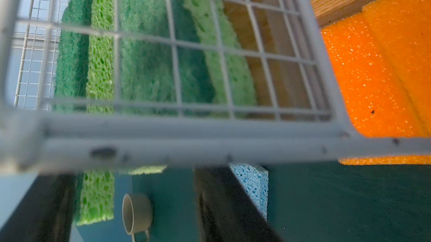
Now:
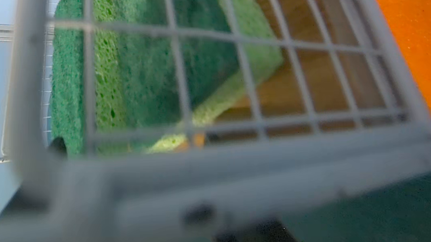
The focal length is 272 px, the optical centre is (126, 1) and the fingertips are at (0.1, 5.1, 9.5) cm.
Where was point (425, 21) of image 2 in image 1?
[424, 44]
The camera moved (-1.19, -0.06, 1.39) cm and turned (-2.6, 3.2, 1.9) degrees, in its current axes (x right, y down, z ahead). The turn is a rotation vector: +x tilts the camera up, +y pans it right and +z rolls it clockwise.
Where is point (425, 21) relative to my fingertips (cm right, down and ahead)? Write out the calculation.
Same point in image 1: (424, 44)
Lens distortion: small
Corrected for the turn = (424, 44) rotated by (2.6, -3.2, -1.9) degrees = (392, 20)
Disparity in x = 392 - 425 = -33 px
Pixels from centre = 392 - 126 = 266 px
Depth = (focal length * move right - pixels from centre * move ahead) / disparity = (272 * (-1.19) - 266 * 1.39) / (-33) = (-323.68 - 369.74) / (-33) = -693.42 / (-33) = 21.0 cm
Right of the camera = (x - centre x) * depth / focal length = (425 - 126) * 21.0 / 272 = 23.1 cm
Down from the camera = (y - centre y) * depth / focal length = (21 - 1) * 21.0 / 272 = 1.5 cm
Offset = (right, down, depth) - fingertips = (23.1, 1.5, 21.0) - (0.1, 5.1, 9.5) = (23.0, -3.6, 11.5) cm
Between the fingers? no
